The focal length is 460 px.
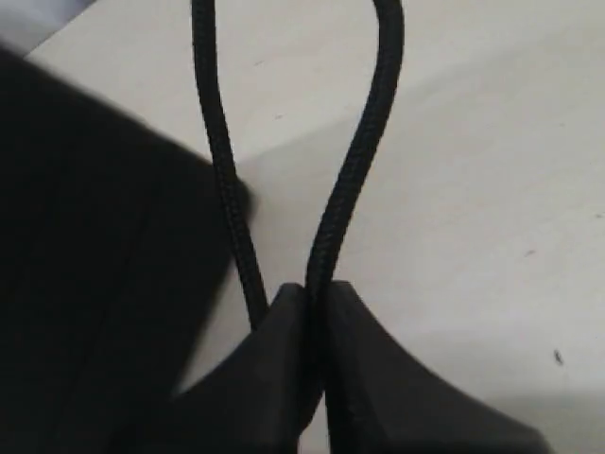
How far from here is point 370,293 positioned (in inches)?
7.74

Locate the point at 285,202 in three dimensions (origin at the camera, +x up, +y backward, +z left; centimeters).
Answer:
(0.3, -23.1, 0.8)

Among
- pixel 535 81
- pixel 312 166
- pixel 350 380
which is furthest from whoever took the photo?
pixel 312 166

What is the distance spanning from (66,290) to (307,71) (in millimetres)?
154

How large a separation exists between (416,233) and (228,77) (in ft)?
0.50

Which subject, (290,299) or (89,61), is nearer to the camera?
(290,299)

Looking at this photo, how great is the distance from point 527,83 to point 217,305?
6.75 inches

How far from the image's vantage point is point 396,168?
20.5cm

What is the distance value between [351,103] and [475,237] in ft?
0.29

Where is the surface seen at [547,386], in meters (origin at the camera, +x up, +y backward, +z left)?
(-0.059, -0.156, -0.082)

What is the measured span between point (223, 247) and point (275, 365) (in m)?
0.16

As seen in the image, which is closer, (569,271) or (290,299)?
(290,299)

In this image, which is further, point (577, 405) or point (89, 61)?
point (89, 61)

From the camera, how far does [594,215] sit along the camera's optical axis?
0.16m

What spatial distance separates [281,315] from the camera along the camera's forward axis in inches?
3.79

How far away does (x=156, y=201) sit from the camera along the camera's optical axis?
19.9cm

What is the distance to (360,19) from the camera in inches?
9.28

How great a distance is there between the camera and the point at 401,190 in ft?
0.66

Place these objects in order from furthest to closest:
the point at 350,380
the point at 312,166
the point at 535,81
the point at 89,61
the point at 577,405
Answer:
the point at 89,61 → the point at 312,166 → the point at 535,81 → the point at 577,405 → the point at 350,380

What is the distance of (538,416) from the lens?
15.5 cm

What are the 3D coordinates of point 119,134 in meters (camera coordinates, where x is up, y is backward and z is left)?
(0.028, -0.182, 0.070)

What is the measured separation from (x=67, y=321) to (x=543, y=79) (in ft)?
0.67

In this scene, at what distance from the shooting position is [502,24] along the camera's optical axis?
0.645 feet
